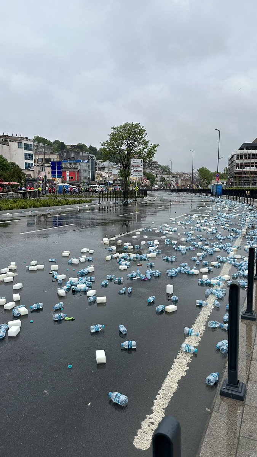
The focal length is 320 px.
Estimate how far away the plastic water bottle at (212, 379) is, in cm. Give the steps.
Edge pixels: (212, 372), (212, 386)
Actual span ~ 13.4 cm
Span in pixels = 386 - 372 = 14 px
Distance = focal length * actual span / span in pixels = 320 * 13.4 / 14 = 306.3 cm
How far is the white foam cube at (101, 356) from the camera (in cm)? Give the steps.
Edge pixels: (100, 349), (100, 364)
Actual span ~ 15.5 cm
Span in pixels = 364 - 349 = 15 px
Distance = focal length * actual span / span in pixels = 320 * 15.5 / 15 = 330.7 cm
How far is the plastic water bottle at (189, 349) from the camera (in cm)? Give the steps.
Edge pixels: (181, 346), (197, 351)
Actual span ~ 20.0 cm
Span in pixels = sqrt((197 - 181)**2 + (351 - 346)**2) = 17 px
Distance = focal length * actual span / span in pixels = 320 * 20.0 / 17 = 376.5 cm
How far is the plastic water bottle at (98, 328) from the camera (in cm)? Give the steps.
Edge pixels: (90, 330), (104, 327)
Actual span ~ 19.1 cm
Span in pixels = sqrt((104 - 90)**2 + (330 - 327)**2) = 14 px
Distance = focal length * actual span / span in pixels = 320 * 19.1 / 14 = 436.6 cm
